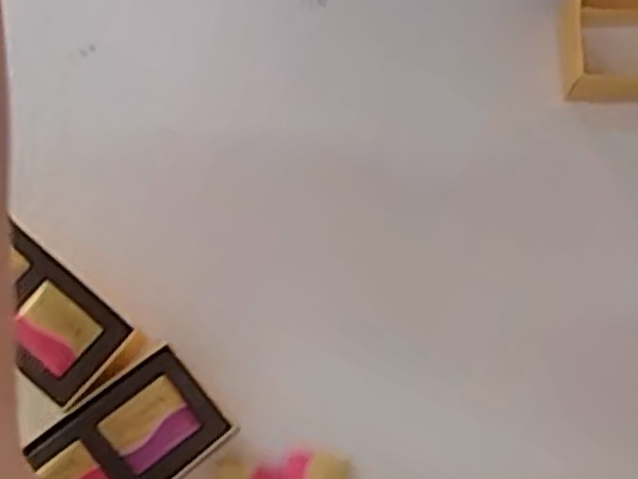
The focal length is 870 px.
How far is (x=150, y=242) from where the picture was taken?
1.572ft

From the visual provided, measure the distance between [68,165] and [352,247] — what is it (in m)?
0.16

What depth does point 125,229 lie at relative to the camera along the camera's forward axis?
476 millimetres

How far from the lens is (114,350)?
0.41 m

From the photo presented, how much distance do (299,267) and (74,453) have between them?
0.549 feet

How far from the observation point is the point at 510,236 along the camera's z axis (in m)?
0.52

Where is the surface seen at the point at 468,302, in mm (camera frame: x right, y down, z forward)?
(86, 38, 513)

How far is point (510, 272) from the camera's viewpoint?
0.52m

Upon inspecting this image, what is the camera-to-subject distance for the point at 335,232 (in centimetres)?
50.6

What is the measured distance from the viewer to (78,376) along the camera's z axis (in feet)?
1.34

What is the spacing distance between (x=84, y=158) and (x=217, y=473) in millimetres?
185

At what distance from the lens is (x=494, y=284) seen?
1.690 ft

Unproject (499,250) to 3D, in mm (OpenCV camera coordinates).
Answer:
(104, 9, 515)

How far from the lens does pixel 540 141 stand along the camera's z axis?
513mm

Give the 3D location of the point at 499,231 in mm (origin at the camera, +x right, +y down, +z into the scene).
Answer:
(104, -2, 516)
